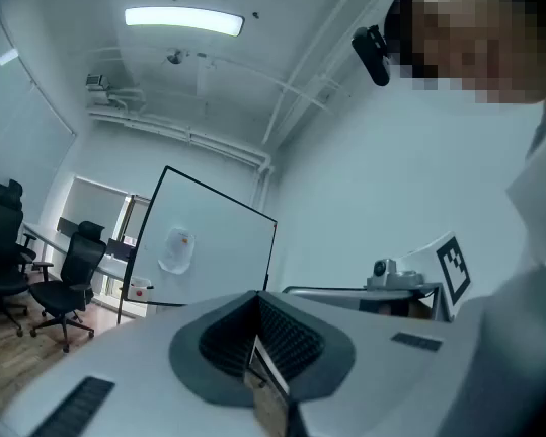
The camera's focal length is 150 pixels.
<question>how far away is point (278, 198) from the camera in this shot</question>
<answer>2.49 m</answer>
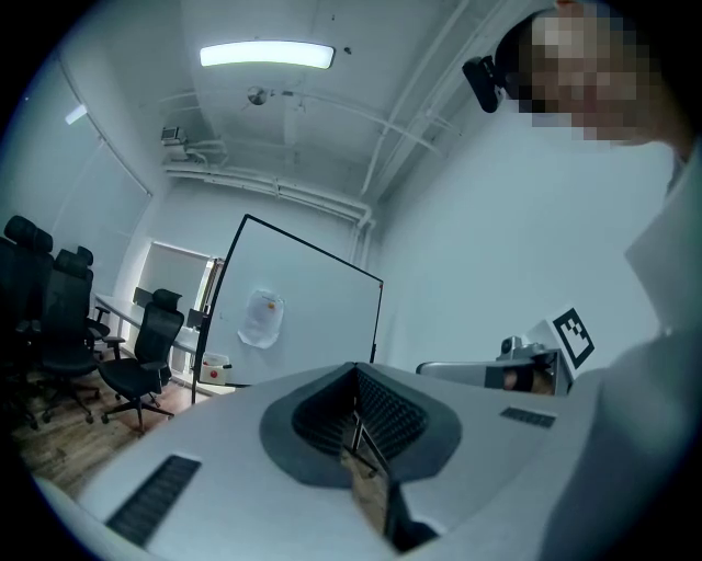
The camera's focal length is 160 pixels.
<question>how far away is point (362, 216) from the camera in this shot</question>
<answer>2.20 m</answer>
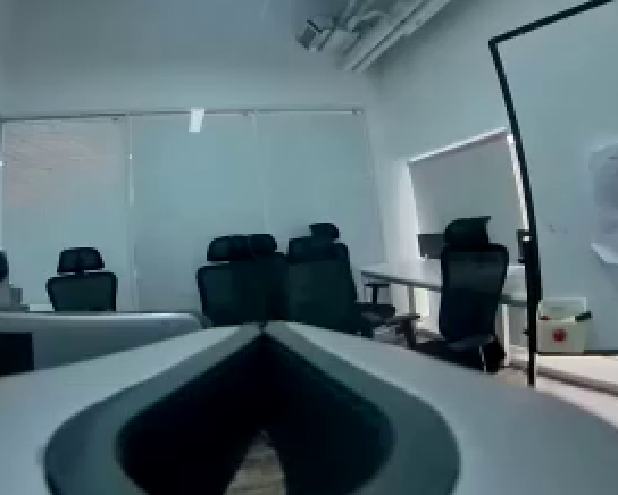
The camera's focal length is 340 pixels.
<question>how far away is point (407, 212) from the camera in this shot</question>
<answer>3.55 m</answer>
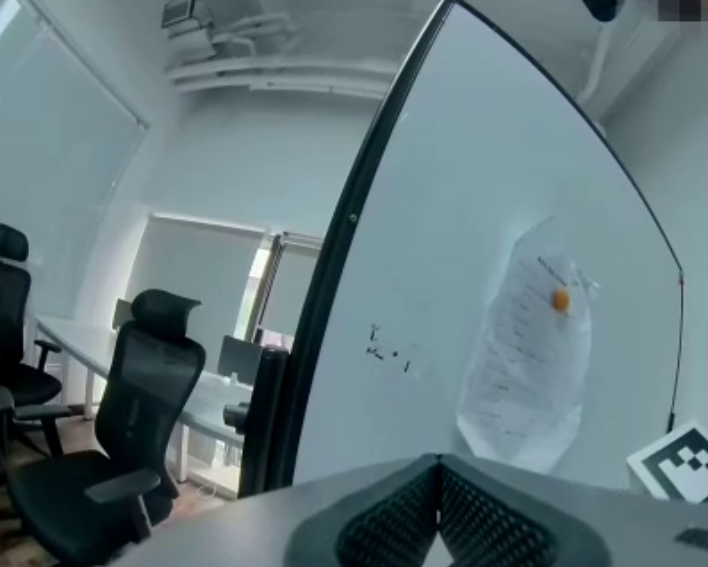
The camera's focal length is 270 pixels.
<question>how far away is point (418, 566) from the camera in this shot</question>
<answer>0.07 m</answer>
